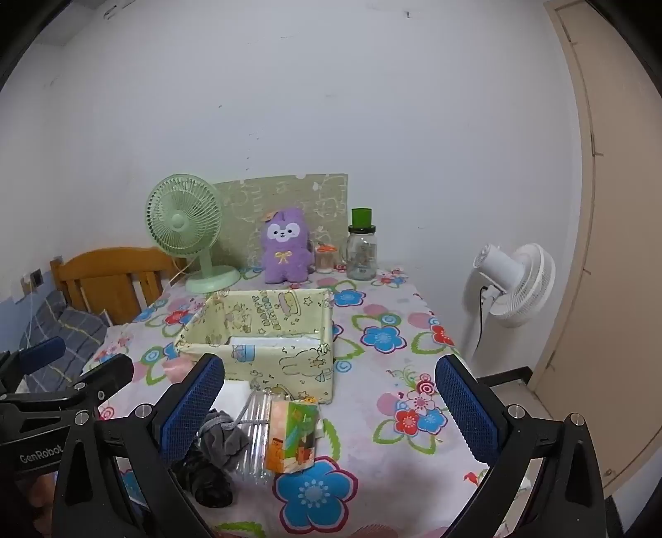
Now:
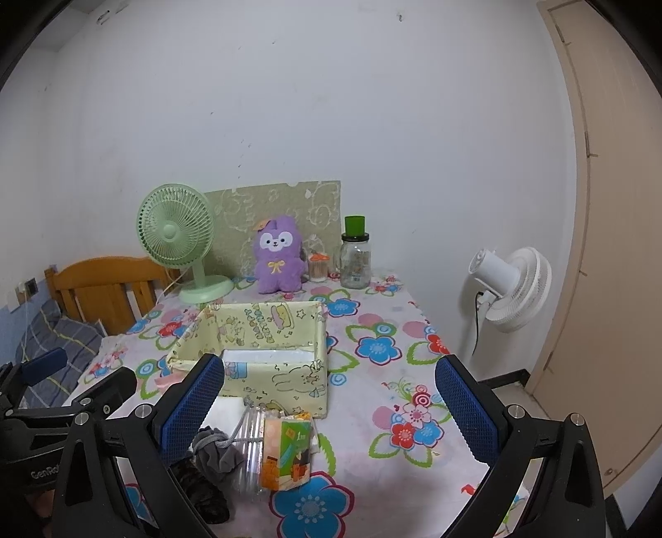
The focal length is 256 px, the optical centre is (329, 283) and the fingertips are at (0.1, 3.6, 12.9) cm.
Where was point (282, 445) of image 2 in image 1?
[287, 427]
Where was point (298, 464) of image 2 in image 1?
[303, 447]
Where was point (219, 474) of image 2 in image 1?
[223, 457]
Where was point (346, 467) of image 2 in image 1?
[350, 451]
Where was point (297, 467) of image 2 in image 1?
[302, 450]
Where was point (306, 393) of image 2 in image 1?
[312, 377]
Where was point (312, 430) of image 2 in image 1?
[317, 414]
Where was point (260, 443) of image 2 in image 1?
[266, 425]
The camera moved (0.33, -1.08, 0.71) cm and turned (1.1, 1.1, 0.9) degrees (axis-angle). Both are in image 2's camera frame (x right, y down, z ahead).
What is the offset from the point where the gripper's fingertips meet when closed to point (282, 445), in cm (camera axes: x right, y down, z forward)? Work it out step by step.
Same point in image 1: (287, 427)
Lens distortion: too large to triangulate
Estimated depth ≈ 19.1 cm
Right of the camera ≈ -4.2 cm
Down from the camera ≈ 14.4 cm
From the fingertips = (right, down, depth) - fingertips = (-4.2, 14.4, 19.1) - (0.1, 3.6, 12.9) = (-4.3, 10.8, 6.2) cm
Would the fingertips close on that exact spot? no
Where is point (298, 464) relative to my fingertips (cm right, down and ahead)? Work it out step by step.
Same point in image 1: (303, 447)
Lens distortion: too large to triangulate
Estimated depth ≈ 19.9 cm
Right of the camera ≈ -3.0 cm
Down from the camera ≈ 17.4 cm
From the fingertips = (right, down, depth) - fingertips = (-3.0, 17.4, 19.9) - (0.1, 3.6, 12.9) = (-3.1, 13.8, 7.0) cm
Would the fingertips close on that exact spot? no
